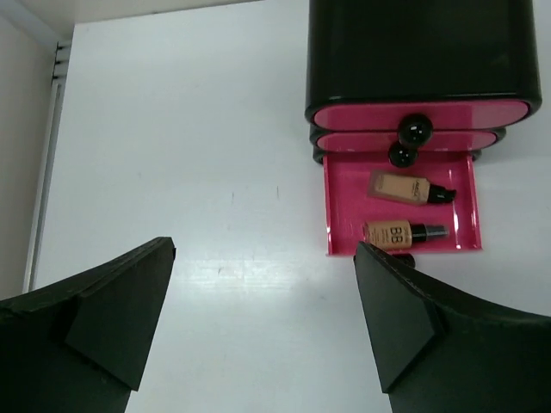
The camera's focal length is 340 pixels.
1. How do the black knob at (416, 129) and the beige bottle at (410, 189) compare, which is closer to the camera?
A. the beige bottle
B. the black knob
B. the black knob
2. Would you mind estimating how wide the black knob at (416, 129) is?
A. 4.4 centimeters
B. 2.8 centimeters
B. 2.8 centimeters
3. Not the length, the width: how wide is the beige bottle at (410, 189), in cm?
3.0 centimeters
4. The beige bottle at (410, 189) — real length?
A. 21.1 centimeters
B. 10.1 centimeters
B. 10.1 centimeters
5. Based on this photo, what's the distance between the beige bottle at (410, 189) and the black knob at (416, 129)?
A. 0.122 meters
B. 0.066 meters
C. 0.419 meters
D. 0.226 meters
A. 0.122 meters
